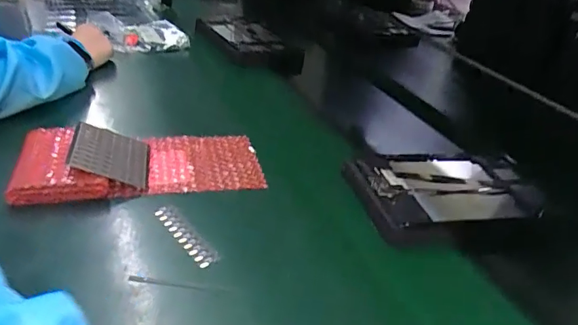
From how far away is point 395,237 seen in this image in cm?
51.6

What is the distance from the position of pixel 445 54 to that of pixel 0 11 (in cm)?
111.3

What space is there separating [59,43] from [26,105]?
4.23 inches

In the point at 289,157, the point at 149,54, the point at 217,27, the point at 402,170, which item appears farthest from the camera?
the point at 217,27

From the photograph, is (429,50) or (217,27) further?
(429,50)

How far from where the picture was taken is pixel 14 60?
0.61 meters

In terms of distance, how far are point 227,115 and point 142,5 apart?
469 millimetres

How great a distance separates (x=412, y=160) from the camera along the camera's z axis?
2.090 feet

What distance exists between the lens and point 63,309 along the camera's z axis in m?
0.29

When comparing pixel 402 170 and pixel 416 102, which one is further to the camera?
pixel 416 102

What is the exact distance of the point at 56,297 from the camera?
28.7 centimetres

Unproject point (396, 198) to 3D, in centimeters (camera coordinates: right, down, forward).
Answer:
(12.4, 4.1, 54.3)

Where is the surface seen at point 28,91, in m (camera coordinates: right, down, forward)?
(-0.346, -0.094, 0.625)

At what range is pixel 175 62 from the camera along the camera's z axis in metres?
0.90

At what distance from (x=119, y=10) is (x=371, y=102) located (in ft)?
2.21

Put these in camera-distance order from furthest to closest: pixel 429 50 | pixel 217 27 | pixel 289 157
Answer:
pixel 429 50 > pixel 217 27 > pixel 289 157

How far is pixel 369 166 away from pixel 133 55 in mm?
533

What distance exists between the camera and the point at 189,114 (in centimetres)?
88.9

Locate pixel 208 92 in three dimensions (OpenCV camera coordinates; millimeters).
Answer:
(-148, -129, 861)

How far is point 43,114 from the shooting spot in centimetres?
67.5

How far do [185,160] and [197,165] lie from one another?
0.69 inches

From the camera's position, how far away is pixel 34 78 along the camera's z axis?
25.13 inches

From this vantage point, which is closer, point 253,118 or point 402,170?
point 402,170
